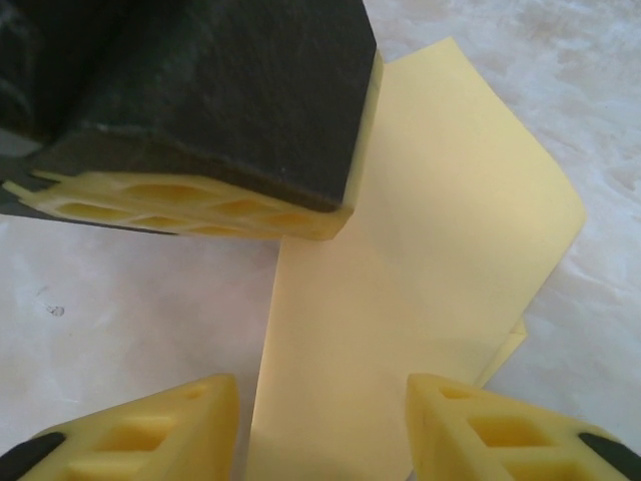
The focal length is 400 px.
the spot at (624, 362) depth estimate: 13.0cm
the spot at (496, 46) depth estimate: 23.8cm
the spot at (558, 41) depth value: 24.7cm
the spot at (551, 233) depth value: 15.6cm
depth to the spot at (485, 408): 7.7cm
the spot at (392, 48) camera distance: 22.5cm
